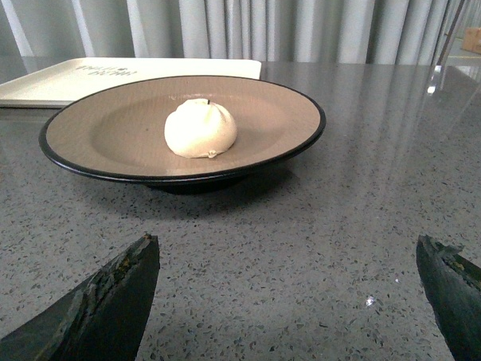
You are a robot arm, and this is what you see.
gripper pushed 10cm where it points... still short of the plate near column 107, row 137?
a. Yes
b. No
a
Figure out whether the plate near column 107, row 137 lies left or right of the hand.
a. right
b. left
b
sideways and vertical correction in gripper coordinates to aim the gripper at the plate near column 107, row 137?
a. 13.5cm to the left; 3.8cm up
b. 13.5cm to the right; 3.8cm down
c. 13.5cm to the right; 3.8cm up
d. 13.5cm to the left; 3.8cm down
d
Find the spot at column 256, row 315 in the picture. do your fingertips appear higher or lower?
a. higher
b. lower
a
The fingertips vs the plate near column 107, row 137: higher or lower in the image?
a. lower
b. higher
a
